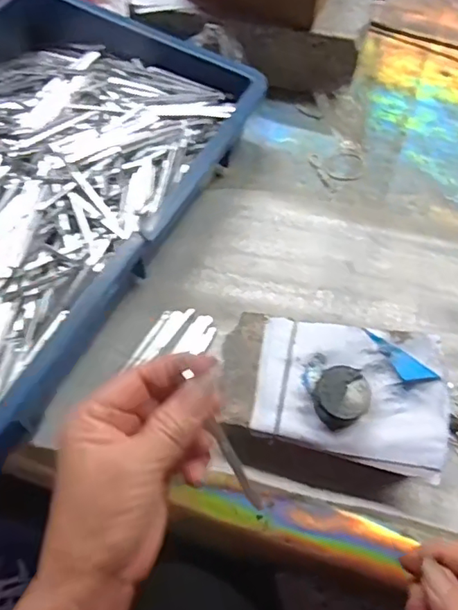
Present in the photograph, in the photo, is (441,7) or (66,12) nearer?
(66,12)

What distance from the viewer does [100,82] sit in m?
0.52

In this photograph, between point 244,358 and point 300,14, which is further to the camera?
point 300,14

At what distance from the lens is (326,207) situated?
0.51 m

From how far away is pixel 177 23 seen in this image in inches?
20.98

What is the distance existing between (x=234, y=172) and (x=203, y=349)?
202mm

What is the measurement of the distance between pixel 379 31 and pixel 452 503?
20.84 inches

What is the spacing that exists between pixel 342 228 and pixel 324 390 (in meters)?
0.18

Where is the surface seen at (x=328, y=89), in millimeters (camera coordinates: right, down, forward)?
(106, -229, 555)

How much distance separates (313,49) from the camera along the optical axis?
1.714ft

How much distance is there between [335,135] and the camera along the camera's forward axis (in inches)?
21.66

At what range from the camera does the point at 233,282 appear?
0.47 metres

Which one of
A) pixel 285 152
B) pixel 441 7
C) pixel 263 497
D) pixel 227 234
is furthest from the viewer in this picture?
pixel 441 7

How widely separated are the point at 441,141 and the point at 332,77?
0.13 metres

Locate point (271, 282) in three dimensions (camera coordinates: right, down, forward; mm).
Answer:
(37, -20, 468)

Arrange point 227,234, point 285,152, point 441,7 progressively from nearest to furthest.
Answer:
1. point 227,234
2. point 285,152
3. point 441,7

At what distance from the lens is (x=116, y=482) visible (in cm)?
25.3

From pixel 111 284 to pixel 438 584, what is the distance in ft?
0.92

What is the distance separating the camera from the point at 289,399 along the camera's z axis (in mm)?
394

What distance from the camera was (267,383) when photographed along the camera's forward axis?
399 millimetres

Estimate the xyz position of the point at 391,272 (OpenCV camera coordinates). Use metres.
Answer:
(0.146, -0.029, 0.480)

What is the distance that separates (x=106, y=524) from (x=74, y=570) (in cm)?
2.3

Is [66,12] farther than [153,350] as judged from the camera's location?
Yes
